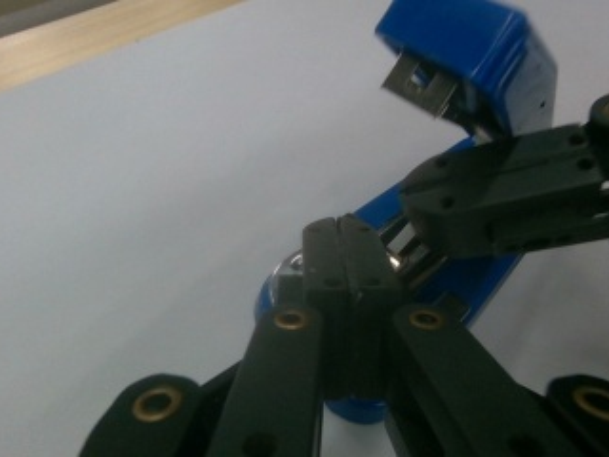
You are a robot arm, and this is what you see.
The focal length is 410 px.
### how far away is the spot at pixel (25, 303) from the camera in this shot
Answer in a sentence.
Measured from the camera, the spot at pixel (25, 303) is 5.5 in away.

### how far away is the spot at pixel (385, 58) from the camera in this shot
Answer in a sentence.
Measured from the camera, the spot at pixel (385, 58) is 9.8 in away.

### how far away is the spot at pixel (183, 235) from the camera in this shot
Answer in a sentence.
Measured from the camera, the spot at pixel (183, 235) is 6.3 in away.

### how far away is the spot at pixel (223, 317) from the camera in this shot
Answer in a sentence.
Measured from the camera, the spot at pixel (223, 317) is 5.5 in away.

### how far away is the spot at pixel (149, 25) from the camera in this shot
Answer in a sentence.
Measured from the camera, the spot at pixel (149, 25) is 11.8 in away.

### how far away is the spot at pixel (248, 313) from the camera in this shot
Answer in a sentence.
Measured from the camera, the spot at pixel (248, 313) is 5.6 in away.

